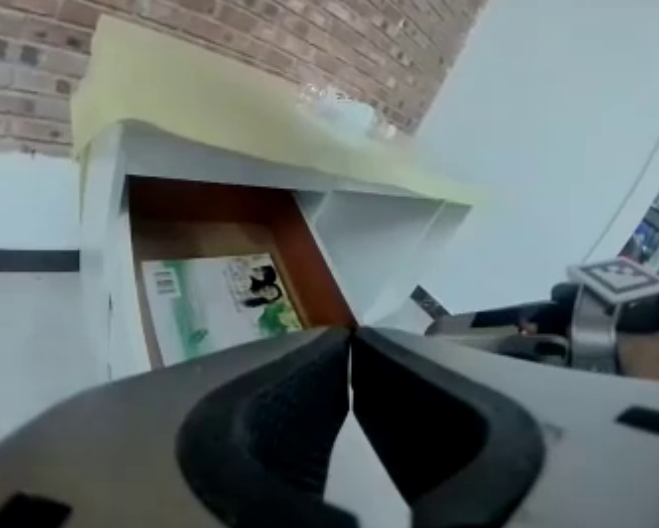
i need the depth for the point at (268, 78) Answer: 67.2 centimeters.
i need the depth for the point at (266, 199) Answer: 53.8 centimeters.
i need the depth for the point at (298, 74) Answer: 85.0 centimeters.
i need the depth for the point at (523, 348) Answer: 19.1 centimeters.
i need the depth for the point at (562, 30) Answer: 87.4 centimeters.
